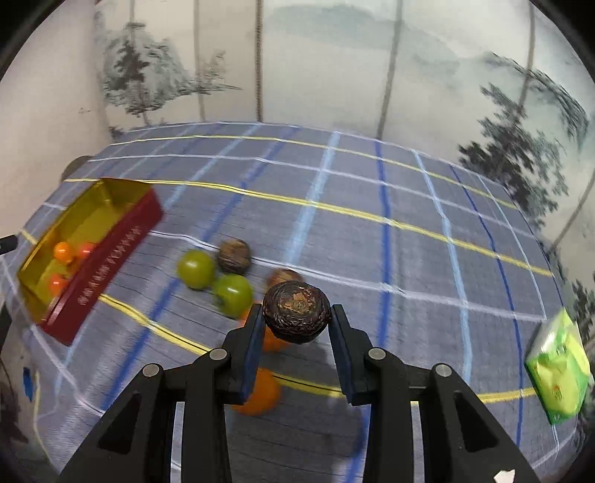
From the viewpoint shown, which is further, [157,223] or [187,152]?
[187,152]

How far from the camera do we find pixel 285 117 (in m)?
0.818

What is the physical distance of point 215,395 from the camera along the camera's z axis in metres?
0.055

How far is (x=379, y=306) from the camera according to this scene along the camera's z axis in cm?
20.6

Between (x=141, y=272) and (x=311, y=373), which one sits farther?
(x=141, y=272)

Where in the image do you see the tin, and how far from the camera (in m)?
[108,256], 0.196 m

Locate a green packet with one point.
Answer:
[560, 365]

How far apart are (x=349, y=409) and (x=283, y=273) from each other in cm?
12.9

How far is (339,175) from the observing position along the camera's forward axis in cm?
36.5

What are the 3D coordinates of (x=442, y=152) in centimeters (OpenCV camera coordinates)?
(55.5, -37.7, 67.8)

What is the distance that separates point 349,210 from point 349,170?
0.118m

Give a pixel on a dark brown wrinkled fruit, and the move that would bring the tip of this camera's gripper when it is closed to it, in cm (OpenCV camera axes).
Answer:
[296, 310], offset (-0.1, -0.9, -2.3)

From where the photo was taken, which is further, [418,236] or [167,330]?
[418,236]

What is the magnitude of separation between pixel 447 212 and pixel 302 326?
34.9 cm

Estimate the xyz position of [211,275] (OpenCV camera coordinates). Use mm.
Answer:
(-80, 22, 205)

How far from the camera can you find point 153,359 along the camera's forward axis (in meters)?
0.158

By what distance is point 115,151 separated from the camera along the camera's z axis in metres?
0.485

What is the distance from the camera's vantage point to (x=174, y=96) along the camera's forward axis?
0.972 m

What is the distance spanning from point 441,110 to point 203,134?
2.584ft

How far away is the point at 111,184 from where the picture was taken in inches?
11.02
